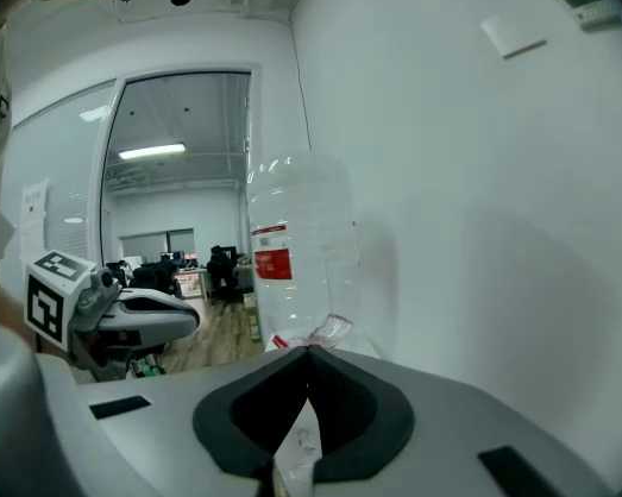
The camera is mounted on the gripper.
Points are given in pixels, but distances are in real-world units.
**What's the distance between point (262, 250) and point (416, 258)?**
About 32.6 centimetres.

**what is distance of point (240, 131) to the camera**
308.5 centimetres from the camera.

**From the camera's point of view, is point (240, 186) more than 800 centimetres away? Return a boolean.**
false

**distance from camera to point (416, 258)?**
Roughly 35.5 centimetres.

